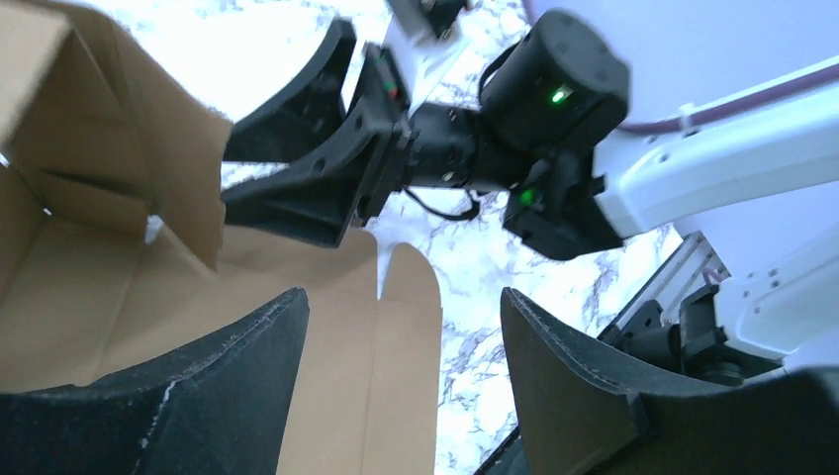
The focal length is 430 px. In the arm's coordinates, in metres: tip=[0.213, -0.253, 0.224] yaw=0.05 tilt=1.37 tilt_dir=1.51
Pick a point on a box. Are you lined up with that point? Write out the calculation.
Box: at (173, 322)
Where the gripper would land if lowered vertically: (278, 383)
Gap right in the picture ~ -0.076 m
Gap up in the picture ~ 0.035 m
Picture right, in the arm's axes = (cos(yaw), sin(yaw)) = (cos(0.05), sin(0.05)) = (0.999, 0.050)
Picture up, in the arm's axes = (-sin(yaw), cos(yaw)) = (-0.050, 0.999)
Move = gap right * picture right + gap up * picture up = -0.076 * (0.999, 0.050) + 0.035 * (-0.050, 0.999) = (-0.078, 0.031) m
New position = tip + move = (0.213, -0.253) + (-0.078, 0.031) = (0.135, -0.222) m
Length of the move = sqrt((-0.078)**2 + 0.031**2) = 0.084 m
Lined up (within 0.02 m)? 0.084 >= 0.02, so no
